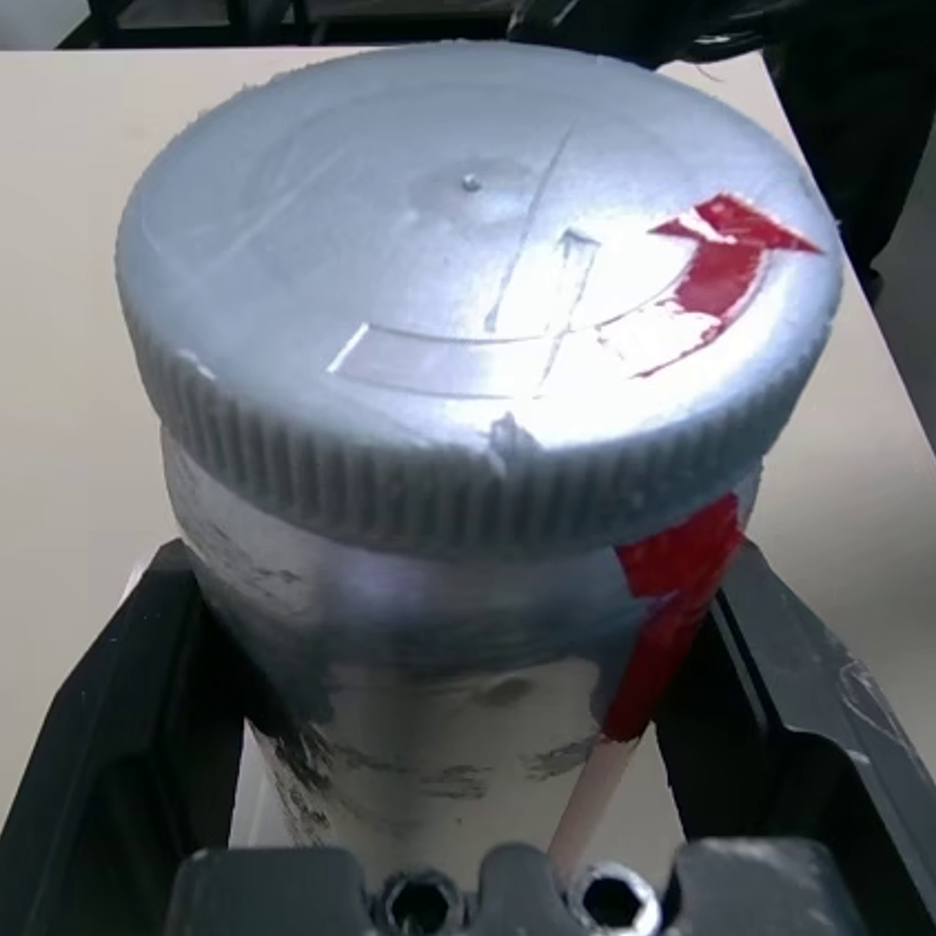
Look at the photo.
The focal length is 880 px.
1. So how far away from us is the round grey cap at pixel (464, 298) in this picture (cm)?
7.2 centimetres
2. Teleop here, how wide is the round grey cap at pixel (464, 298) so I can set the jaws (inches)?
2.4 inches
